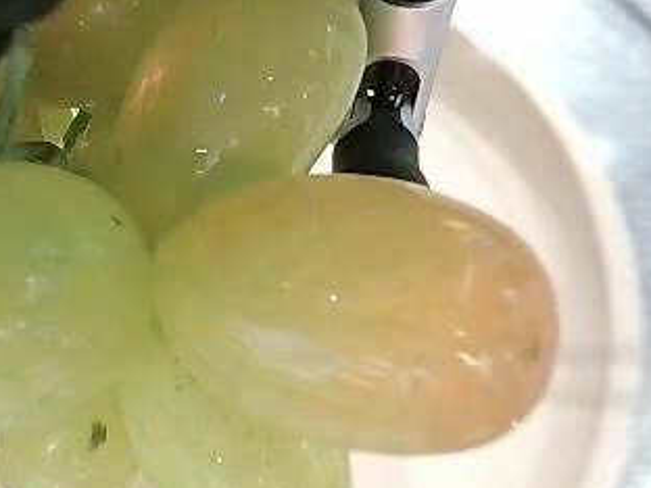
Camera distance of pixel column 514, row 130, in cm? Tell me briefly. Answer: The camera is separated from pixel column 514, row 130 by 18.4 centimetres.
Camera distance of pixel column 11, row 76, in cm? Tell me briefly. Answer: The camera is separated from pixel column 11, row 76 by 8.2 centimetres.
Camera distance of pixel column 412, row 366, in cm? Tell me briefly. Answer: The camera is separated from pixel column 412, row 366 by 6.5 centimetres.
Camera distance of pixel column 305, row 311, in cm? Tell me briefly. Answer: The camera is separated from pixel column 305, row 311 by 6.8 centimetres.
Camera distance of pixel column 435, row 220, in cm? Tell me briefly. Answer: The camera is separated from pixel column 435, row 220 by 7.4 centimetres.
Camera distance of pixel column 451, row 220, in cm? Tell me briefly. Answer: The camera is separated from pixel column 451, row 220 by 7.5 centimetres.
